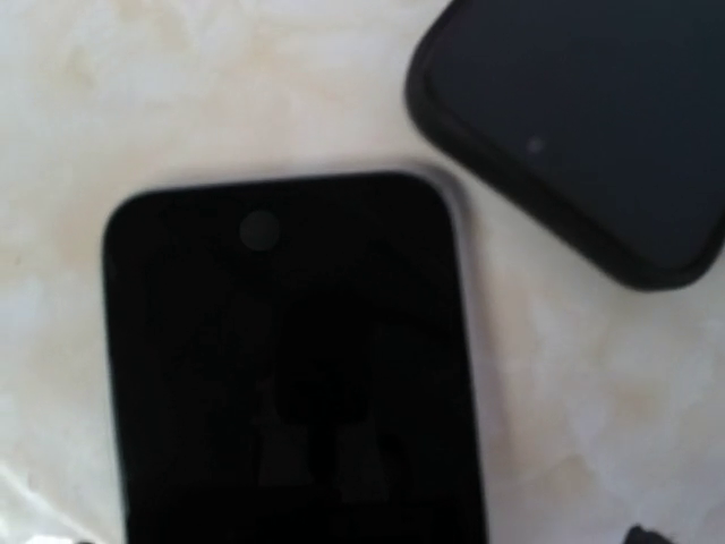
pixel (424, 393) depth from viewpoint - 107mm.
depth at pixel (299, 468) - 105mm.
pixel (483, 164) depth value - 113mm.
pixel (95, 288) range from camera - 113mm.
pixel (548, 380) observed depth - 116mm.
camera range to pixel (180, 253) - 108mm.
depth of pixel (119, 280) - 106mm.
